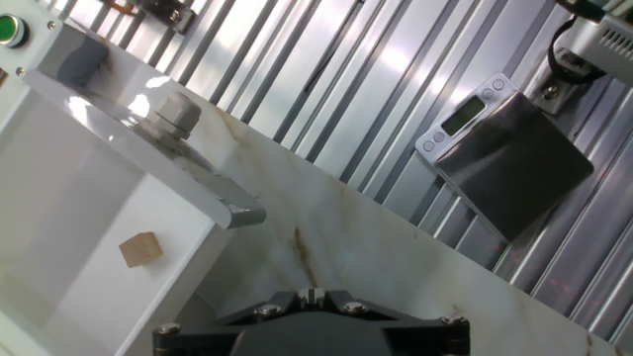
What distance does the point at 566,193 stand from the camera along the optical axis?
40.7 cm

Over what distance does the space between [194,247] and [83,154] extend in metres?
0.164

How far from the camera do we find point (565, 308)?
0.413m

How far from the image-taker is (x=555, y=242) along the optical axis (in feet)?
1.369

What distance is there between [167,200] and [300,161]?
144mm

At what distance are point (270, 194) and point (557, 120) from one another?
11.19 inches

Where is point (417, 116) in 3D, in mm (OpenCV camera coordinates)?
(97, -57, 440)

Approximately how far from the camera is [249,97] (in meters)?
0.466

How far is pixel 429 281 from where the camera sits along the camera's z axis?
0.428 metres

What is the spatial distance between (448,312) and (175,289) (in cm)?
26.6

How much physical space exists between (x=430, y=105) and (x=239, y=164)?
20.1 cm

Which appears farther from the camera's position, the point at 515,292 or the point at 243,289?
the point at 243,289

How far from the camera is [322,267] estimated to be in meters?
0.443

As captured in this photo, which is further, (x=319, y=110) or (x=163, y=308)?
(x=319, y=110)

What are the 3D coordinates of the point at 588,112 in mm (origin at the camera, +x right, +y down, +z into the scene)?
(251, -57, 418)

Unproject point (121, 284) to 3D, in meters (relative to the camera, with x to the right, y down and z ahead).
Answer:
(-0.157, 0.088, 0.356)

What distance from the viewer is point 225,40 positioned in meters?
0.472

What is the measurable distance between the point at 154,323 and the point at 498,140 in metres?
0.326

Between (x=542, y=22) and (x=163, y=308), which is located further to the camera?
(x=542, y=22)

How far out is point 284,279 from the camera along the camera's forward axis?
448mm

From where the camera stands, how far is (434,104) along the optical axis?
0.440 meters
